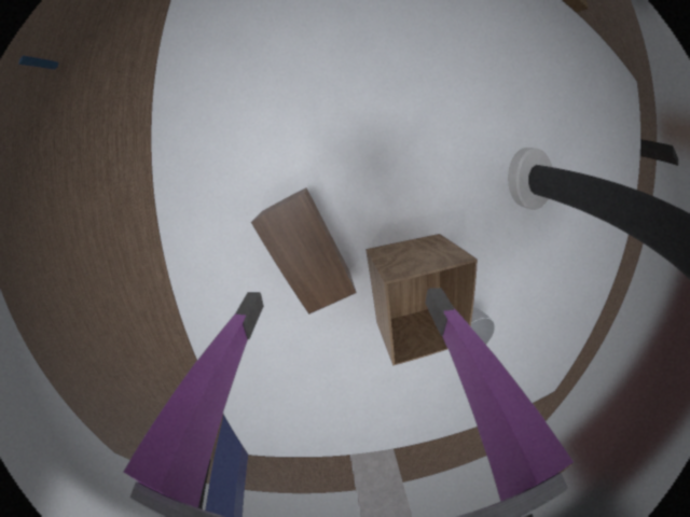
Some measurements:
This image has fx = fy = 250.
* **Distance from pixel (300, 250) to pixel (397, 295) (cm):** 15.5
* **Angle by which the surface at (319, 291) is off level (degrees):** 0
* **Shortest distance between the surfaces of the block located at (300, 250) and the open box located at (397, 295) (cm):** 2.3
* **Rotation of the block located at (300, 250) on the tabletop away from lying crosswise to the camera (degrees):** 65
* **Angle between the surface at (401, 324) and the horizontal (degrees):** 90
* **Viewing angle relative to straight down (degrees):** 23
